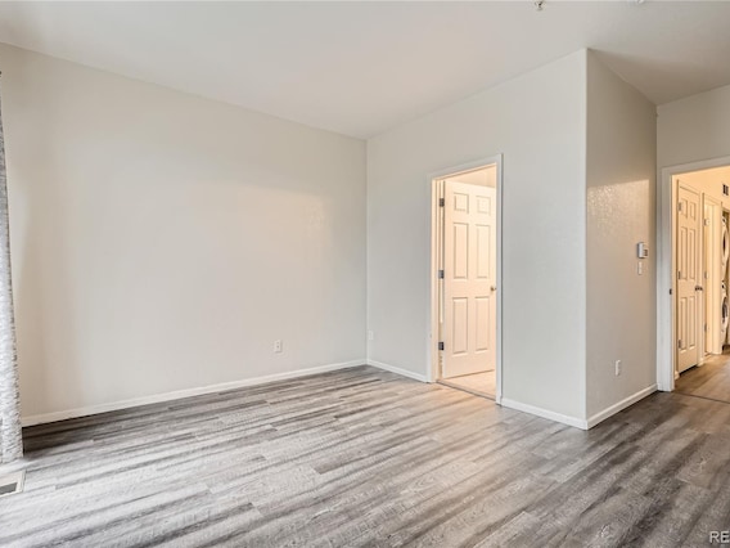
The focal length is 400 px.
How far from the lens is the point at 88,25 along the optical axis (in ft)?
8.94

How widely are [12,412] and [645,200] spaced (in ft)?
16.6

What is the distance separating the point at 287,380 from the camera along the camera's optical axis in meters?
4.22

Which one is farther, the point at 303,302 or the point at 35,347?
the point at 303,302

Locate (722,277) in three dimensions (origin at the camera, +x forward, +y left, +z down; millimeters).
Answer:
(5455, -5027, 46)

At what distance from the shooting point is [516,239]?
3.31 metres

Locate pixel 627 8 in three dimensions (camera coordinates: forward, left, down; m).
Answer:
(2.38, -1.59, -1.61)

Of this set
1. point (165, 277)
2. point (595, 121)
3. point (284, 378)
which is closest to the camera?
point (595, 121)

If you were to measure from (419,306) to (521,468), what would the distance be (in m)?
2.11

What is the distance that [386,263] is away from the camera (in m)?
4.65

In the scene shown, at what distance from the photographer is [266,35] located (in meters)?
2.77

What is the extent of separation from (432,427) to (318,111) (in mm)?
3120

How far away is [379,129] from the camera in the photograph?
457 centimetres

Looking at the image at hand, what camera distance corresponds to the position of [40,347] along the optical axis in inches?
121

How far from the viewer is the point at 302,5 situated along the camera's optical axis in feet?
8.00

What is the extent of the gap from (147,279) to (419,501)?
281cm

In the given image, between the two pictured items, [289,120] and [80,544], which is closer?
[80,544]

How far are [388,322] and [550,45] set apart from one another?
9.88 ft

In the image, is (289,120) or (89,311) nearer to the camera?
(89,311)

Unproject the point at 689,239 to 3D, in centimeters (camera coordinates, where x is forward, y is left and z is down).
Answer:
(420, -350, -37)

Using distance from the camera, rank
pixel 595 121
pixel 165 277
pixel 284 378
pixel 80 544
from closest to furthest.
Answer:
pixel 80 544 → pixel 595 121 → pixel 165 277 → pixel 284 378

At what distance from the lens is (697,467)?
2256 millimetres

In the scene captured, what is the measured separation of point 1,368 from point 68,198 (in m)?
1.32
